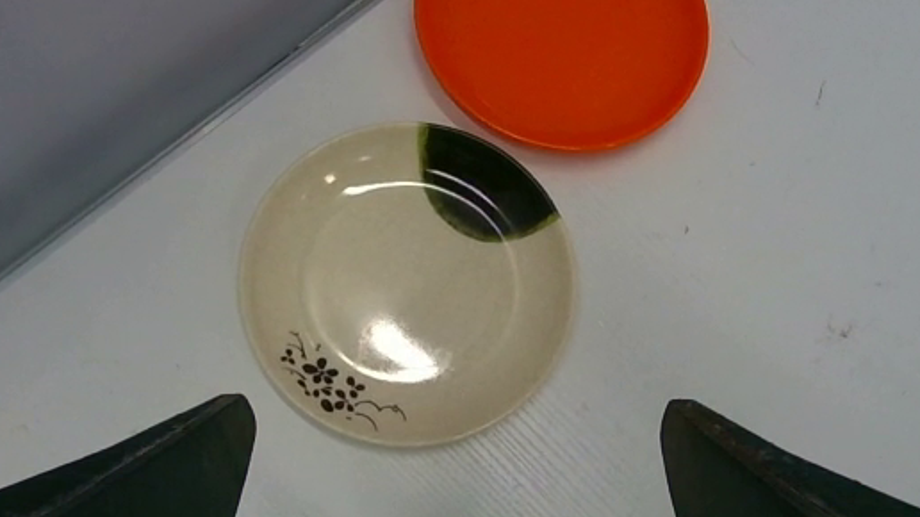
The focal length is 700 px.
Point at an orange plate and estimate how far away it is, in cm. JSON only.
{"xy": [564, 13], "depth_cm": 36.2}
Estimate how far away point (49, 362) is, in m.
0.302
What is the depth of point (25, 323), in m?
0.305
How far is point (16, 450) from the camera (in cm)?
29.3
